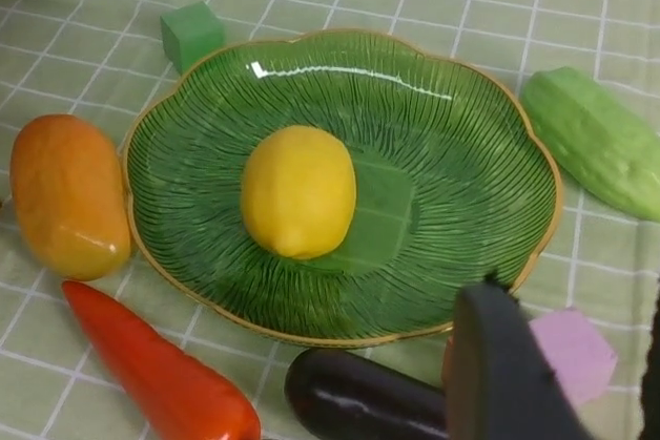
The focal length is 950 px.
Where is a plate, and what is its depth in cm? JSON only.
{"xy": [455, 223], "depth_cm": 57.0}
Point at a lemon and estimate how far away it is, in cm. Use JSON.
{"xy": [301, 170], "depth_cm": 52.9}
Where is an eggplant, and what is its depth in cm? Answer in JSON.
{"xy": [362, 406], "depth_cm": 44.7}
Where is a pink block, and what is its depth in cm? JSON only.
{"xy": [581, 356], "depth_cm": 46.3}
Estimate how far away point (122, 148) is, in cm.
63.3
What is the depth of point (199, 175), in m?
0.604
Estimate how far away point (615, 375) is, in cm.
49.1
